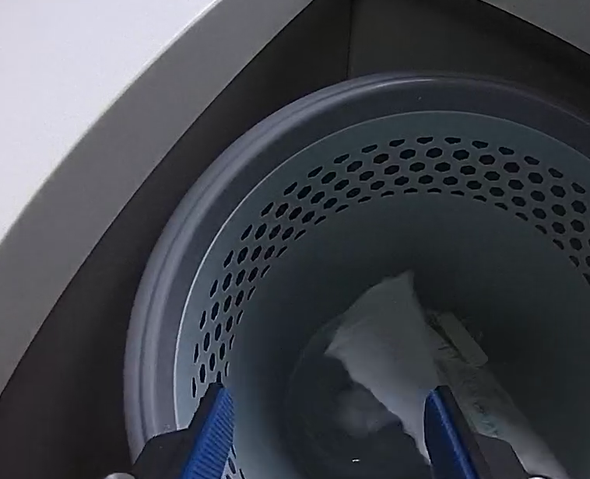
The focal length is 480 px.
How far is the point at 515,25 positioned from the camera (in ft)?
0.619

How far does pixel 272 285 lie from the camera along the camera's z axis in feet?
0.886

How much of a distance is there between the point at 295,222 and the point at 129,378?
0.399 ft

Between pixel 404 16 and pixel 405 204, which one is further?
pixel 405 204

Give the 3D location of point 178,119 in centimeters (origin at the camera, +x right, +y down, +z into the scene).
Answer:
(-3.8, -3.9, 14.8)

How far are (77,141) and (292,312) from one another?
220 mm

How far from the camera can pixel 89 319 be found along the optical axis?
159 millimetres

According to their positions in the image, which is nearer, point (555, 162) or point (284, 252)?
point (555, 162)

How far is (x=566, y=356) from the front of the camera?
27.8 cm

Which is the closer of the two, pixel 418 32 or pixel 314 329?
pixel 418 32

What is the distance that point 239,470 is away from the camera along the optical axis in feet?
0.703

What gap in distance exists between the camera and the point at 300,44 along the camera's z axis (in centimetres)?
20.5

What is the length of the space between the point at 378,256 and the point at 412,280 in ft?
0.143

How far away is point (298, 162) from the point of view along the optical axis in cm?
20.8

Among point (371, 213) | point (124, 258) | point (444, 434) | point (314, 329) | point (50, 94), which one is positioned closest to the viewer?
point (444, 434)

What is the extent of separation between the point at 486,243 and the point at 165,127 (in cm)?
22.9

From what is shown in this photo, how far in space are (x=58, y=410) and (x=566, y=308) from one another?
0.289 meters

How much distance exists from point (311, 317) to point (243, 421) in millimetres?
99

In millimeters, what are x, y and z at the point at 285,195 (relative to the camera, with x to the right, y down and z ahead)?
(-5, -20, 220)

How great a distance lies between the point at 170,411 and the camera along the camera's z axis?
0.515ft

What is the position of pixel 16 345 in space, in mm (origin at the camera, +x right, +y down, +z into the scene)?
(-83, 29, 121)

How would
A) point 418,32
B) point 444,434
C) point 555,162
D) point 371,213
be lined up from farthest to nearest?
point 371,213
point 418,32
point 555,162
point 444,434

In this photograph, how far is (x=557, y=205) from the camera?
235 millimetres
